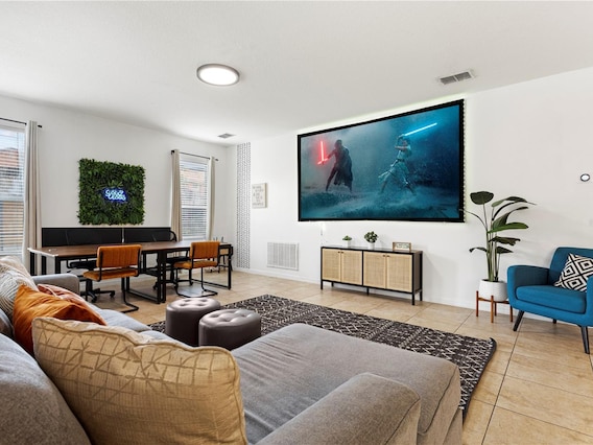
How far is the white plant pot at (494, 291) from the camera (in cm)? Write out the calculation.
Edges: (477, 290), (507, 290)
Physical span ≈ 34.5 cm
Apparent span = 507 − 477 = 30 px
Focal length ≈ 320 px
Depth = focal length × physical span / apparent span = 320 × 34.5 / 30 = 368.0 cm
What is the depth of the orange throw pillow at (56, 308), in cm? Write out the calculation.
Edges: (11, 322), (105, 322)
Physical span ≈ 31.8 cm
Apparent span = 105 − 11 = 94 px
Depth = focal length × physical span / apparent span = 320 × 31.8 / 94 = 108.3 cm
